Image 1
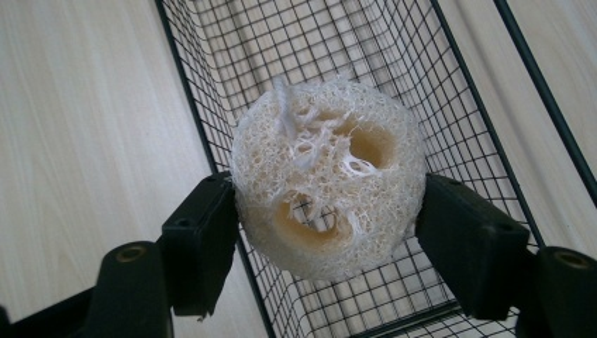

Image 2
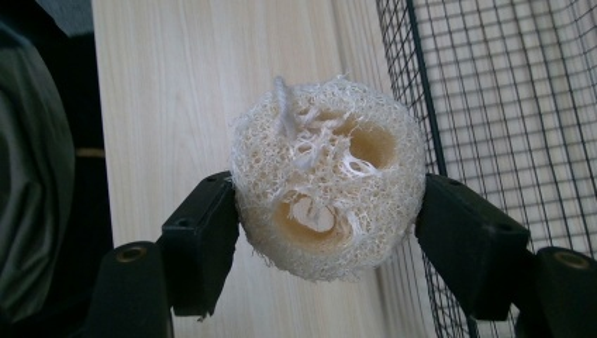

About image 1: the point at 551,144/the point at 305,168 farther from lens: The point at 551,144.
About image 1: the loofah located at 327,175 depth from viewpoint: 0.075 metres.
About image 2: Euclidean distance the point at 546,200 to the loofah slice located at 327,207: 0.234 metres.
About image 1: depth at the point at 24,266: 0.254 metres.
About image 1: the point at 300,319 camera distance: 0.234 metres.
